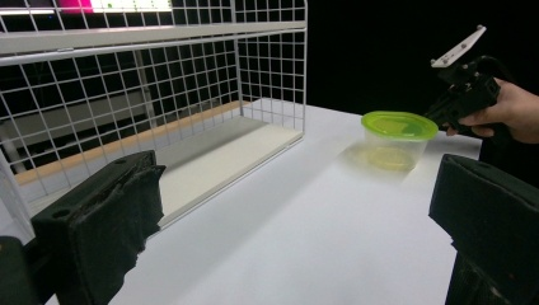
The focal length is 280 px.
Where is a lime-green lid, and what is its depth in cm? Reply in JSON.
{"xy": [395, 125], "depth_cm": 42.0}
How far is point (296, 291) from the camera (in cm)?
23.3
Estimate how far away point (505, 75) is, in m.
0.396
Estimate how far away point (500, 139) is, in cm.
42.3
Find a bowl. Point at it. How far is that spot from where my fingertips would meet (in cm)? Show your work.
Where the fingertips would meet: pixel (293, 171), depth ≈ 11.4 cm
Bowl: pixel (411, 134), depth ≈ 39.7 cm
Ahead = object depth - fingertip depth = 39.7 - 11.4 = 28.3 cm
Right of the fingertips ≈ 19.5 cm
Down from the fingertips ≈ -3.5 cm
Straight-line distance = sqrt(ahead^2 + right^2 + down^2) = sqrt(28.3^2 + 19.5^2 + (-3.5)^2) = 34.5 cm
